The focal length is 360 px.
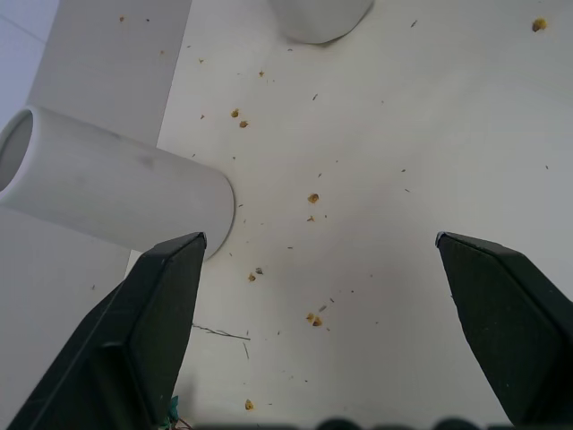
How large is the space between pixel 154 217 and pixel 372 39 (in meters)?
0.19

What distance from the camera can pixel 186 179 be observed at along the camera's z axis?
23.4 cm

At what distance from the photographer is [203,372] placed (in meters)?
0.26

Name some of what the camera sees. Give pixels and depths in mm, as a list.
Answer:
- straight vase (117, 193): 197 mm

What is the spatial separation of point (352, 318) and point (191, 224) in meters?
0.12

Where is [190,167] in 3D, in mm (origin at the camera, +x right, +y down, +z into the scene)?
(-68, -35, 247)

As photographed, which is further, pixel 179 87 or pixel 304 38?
pixel 179 87

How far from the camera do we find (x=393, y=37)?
0.24 m

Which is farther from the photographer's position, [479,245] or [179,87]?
[179,87]

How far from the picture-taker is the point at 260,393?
22.9cm

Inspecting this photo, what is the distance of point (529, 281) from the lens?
70mm

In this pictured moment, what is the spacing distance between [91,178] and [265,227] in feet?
0.39

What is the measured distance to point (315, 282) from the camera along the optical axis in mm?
227

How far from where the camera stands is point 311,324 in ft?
0.73

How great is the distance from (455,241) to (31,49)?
71.1cm

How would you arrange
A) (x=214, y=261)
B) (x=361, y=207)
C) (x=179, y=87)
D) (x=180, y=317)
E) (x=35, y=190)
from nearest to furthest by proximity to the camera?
1. (x=180, y=317)
2. (x=35, y=190)
3. (x=361, y=207)
4. (x=214, y=261)
5. (x=179, y=87)

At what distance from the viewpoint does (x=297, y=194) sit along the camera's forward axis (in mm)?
252

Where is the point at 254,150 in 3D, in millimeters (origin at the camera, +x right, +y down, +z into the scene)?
(-26, -54, 286)
